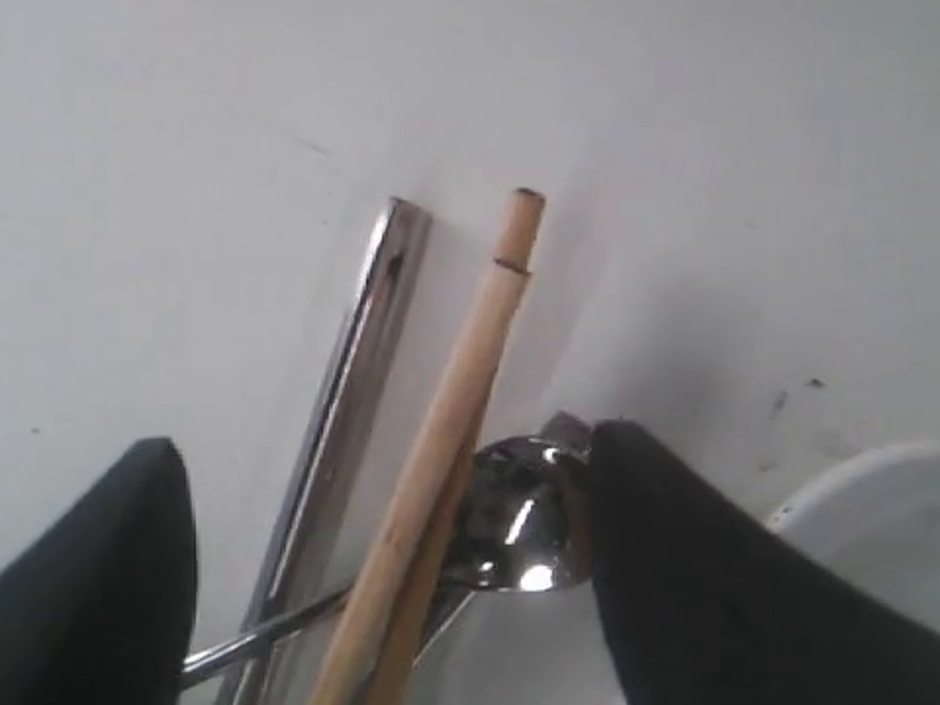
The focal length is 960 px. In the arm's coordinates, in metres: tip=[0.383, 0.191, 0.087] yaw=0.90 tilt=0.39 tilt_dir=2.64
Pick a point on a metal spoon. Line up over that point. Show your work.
Metal spoon: pixel (523, 523)
Spot straight below the gripper: (386, 462)
Error right in the image ≈ 0.026 m
Error up in the image ≈ -0.009 m
Image right, in the arm's axes = (cos(yaw), sin(yaw)) = (cos(0.90), sin(0.90)) = (0.622, 0.783)
Image up, in the arm's axes = (-sin(yaw), cos(yaw)) = (-0.783, 0.622)
Move = error right × image right + error up × image up = 0.026 × (0.622, 0.783) + (-0.009) × (-0.783, 0.622) = (0.023, 0.015) m
Target = tip + move = (0.383, 0.191) + (0.023, 0.015) = (0.406, 0.206) m
Length of the move = √(0.023² + 0.015²) = 0.027 m
Lined up before moving (within 0.02 m)? 0.027 ≥ 0.02, so no
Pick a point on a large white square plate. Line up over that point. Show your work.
Large white square plate: pixel (892, 506)
Spot straight below the gripper: (386, 462)
Error right in the image ≈ 0.097 m
Error up in the image ≈ -0.005 m
Image right, in the arm's axes = (cos(yaw), sin(yaw)) = (cos(0.90), sin(0.90)) = (0.622, 0.783)
Image up, in the arm's axes = (-sin(yaw), cos(yaw)) = (-0.783, 0.622)
Move = error right × image right + error up × image up = 0.097 × (0.622, 0.783) + (-0.005) × (-0.783, 0.622) = (0.064, 0.073) m
Target = tip + move = (0.383, 0.191) + (0.064, 0.073) = (0.447, 0.264) m
Length of the move = √(0.064² + 0.073²) = 0.097 m
Lined up before moving (within 0.02 m)? 0.097 ≥ 0.02, so no
